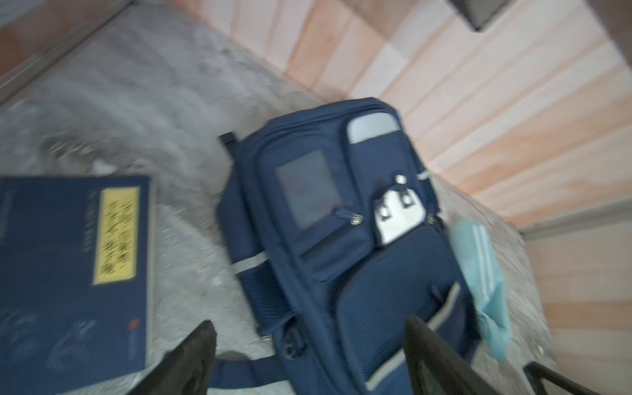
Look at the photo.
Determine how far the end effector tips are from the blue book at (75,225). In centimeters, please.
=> ~26.4 cm
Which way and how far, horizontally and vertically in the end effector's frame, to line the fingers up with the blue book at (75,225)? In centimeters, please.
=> 22.9 cm left / 2.9 cm down
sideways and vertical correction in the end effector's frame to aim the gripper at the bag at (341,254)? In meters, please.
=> 0.042 m right / 0.093 m down
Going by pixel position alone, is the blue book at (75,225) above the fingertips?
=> yes
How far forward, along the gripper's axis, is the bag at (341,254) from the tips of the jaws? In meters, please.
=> ~0.162 m
